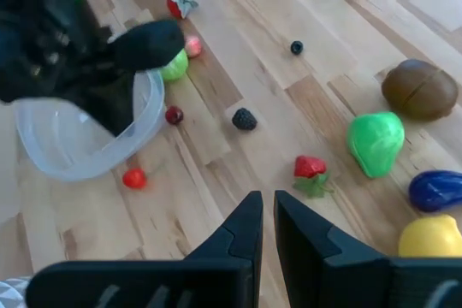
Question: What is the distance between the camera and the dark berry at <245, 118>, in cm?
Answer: 30.5 centimeters

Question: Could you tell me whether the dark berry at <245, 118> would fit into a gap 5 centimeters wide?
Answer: Yes

